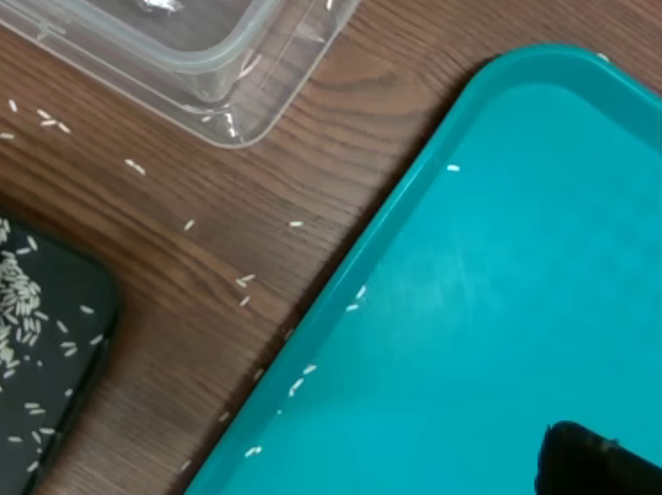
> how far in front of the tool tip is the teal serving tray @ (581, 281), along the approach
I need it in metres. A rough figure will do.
0.17 m
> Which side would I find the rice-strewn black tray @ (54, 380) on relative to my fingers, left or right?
left
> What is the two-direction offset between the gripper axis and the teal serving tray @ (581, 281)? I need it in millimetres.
154 mm to the right / 69 mm down
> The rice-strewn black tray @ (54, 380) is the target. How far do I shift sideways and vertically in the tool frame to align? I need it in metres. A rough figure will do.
0.10 m to the left / 0.11 m down
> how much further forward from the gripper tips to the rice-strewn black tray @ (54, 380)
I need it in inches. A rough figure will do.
6 in
